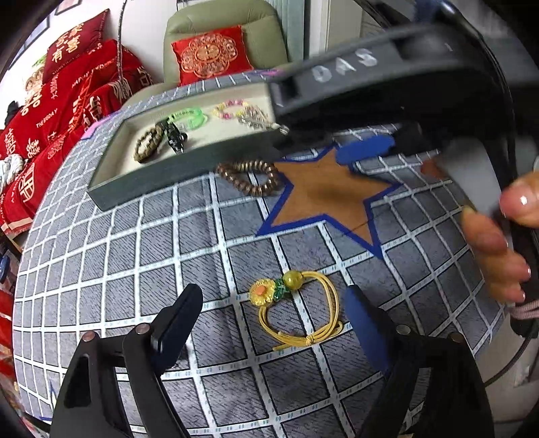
**Find the brown spiral hair coil in the camera frame (x right, y up, z forward) and report its coordinates in mm.**
(-39, 53, 183)

